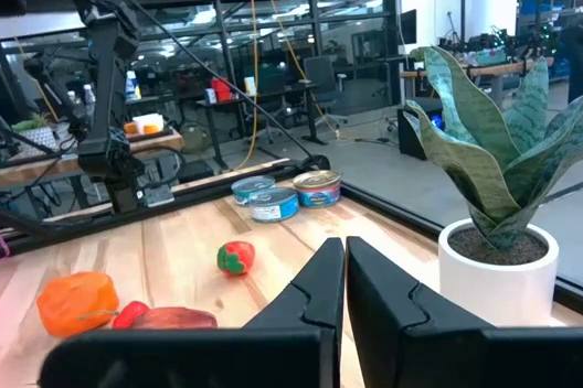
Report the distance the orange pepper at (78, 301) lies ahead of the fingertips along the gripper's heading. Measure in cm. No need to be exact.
21
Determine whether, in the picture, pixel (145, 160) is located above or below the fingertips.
above
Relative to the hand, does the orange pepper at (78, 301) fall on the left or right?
left
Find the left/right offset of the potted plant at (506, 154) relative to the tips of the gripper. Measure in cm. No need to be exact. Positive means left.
-13
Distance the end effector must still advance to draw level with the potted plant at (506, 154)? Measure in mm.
159
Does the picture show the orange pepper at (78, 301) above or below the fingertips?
below
